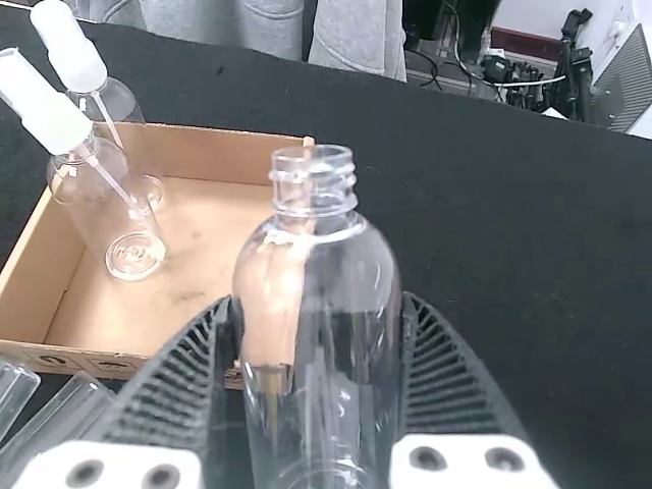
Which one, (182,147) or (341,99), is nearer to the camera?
(182,147)

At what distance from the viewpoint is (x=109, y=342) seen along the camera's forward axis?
281 mm

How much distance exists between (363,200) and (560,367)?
0.17 meters

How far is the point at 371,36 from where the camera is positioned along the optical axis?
1.617ft

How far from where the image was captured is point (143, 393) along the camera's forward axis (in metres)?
0.09

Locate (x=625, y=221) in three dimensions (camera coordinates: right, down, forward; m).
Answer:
(0.221, -0.015, 0.338)

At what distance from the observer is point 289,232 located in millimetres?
107

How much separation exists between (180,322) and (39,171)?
17.0cm

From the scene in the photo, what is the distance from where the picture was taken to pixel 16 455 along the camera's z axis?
0.24m

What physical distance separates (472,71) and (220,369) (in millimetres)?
1348

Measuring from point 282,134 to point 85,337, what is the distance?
20.4cm

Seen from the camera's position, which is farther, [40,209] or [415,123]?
[415,123]

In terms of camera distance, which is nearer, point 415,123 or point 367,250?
point 367,250

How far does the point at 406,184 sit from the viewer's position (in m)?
0.35

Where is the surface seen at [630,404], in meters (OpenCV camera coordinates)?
(0.179, 0.094, 0.268)

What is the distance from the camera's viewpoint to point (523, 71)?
1.25m

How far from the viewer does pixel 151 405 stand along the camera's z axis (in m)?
0.09

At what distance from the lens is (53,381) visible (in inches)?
10.47

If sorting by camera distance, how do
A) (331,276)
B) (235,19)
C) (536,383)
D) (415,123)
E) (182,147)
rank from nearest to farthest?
(331,276) → (536,383) → (182,147) → (415,123) → (235,19)

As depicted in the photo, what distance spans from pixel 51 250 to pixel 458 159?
29.3cm

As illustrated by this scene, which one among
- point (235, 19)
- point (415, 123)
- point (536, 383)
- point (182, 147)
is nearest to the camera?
point (536, 383)

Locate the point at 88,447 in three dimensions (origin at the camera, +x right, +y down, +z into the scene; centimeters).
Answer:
(-3.9, 3.4, 7.8)

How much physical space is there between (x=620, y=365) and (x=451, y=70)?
1.18 m
